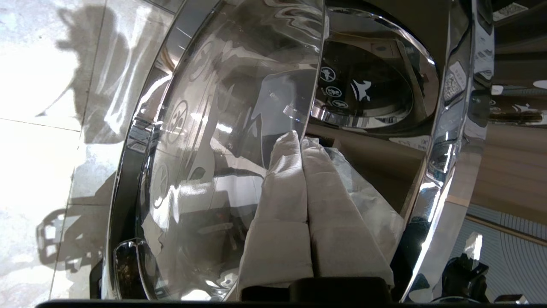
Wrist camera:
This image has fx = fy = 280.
### For the point at column 514, row 124 and the point at column 63, row 13, which is farther from the camera?
The point at column 514, row 124

### Quick one: depth of the point at column 95, row 147 (centimetres)?
76.9 cm

### I'd like to know the distance between the point at column 69, row 207 and the point at column 514, row 124. Answer in centimetres.
167.4 cm

### From this vantage point, how far off is the point at column 94, row 198 (centimetres)?
79.4 cm

### how far away is the point at column 71, row 107 from the camera in this shot
Answer in centimetres.
72.1 cm

### Guess how far the point at column 69, row 207 is from the lens. Answer in centimetres.
76.3 cm

